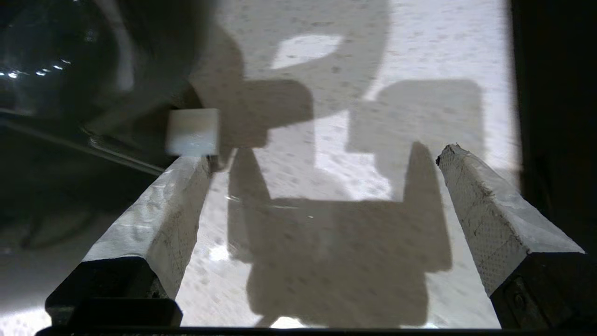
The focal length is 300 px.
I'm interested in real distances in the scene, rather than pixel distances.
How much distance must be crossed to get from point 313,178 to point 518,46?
0.13 metres

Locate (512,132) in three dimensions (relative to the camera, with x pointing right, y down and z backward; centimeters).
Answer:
(10.8, -2.0, -15.2)

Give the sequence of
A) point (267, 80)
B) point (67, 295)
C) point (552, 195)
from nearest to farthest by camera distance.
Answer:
point (67, 295) < point (552, 195) < point (267, 80)

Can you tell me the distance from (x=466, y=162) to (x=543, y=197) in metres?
0.07

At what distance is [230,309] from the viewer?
0.15 metres

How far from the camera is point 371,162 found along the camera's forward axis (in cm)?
16.3

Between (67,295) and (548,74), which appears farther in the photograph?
(548,74)

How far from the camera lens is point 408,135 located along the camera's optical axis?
0.16 metres

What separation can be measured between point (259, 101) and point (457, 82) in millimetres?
111

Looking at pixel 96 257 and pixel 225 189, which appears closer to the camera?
pixel 96 257

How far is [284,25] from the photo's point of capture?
0.614ft

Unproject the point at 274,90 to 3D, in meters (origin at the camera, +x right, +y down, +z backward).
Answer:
(-0.014, -0.048, -0.178)

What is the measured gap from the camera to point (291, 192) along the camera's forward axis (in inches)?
6.47

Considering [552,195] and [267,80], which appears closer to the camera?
[552,195]

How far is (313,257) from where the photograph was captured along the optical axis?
6.14 inches

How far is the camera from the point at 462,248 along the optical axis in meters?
0.15

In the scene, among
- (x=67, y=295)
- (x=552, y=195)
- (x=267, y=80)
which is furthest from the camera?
(x=267, y=80)

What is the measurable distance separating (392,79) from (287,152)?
2.86 inches

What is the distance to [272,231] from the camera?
0.16 m

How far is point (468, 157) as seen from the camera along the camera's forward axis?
0.11m

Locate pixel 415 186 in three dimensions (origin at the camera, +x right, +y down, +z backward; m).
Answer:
(0.060, 0.007, -0.157)

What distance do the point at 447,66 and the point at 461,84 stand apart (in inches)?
0.51
